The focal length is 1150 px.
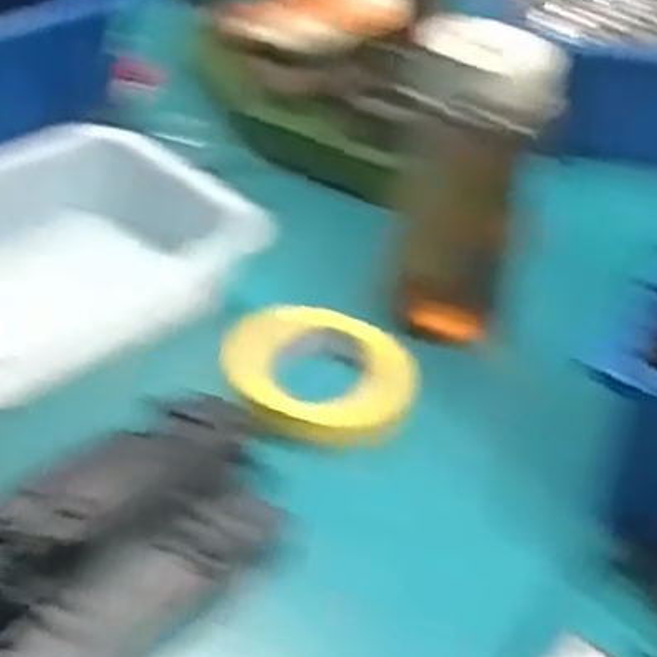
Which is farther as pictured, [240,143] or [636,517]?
[240,143]

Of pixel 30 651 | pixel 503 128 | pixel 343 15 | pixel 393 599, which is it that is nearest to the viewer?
pixel 30 651

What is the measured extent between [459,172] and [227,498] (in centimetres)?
25.5

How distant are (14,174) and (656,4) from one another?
0.58m

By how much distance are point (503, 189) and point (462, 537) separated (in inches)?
8.89

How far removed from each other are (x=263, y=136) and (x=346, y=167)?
78 millimetres

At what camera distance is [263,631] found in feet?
1.85

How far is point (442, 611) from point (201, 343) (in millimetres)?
220

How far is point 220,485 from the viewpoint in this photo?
0.61m

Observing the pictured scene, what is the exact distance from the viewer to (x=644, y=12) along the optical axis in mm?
974

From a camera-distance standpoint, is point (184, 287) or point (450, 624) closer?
point (450, 624)

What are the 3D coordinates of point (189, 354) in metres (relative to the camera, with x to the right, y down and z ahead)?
(-0.083, 0.016, 0.687)

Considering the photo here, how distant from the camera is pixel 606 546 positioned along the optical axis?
61.5cm

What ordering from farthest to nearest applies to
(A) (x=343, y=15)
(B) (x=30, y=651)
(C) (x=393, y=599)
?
(A) (x=343, y=15), (C) (x=393, y=599), (B) (x=30, y=651)

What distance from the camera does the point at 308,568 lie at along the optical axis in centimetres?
58.8

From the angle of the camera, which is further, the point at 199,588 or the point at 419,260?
the point at 419,260

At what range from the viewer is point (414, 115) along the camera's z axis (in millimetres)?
717

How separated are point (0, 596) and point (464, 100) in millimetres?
387

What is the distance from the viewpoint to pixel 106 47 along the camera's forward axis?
0.96 m

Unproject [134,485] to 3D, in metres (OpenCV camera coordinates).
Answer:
(-0.100, 0.081, 0.597)

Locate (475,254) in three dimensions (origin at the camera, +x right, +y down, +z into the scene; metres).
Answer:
(0.094, -0.048, 0.739)

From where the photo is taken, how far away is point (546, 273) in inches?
30.00

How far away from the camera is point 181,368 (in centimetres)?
67.4
